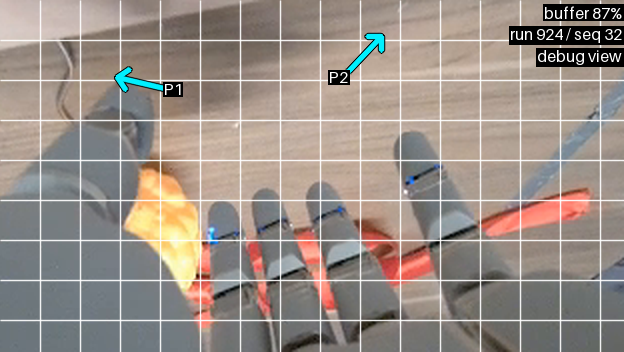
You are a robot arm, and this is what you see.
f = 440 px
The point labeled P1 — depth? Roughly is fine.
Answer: Around 22 cm.
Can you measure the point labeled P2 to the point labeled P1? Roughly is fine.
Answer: Around 14 cm.
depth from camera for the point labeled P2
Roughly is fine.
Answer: Around 25 cm.
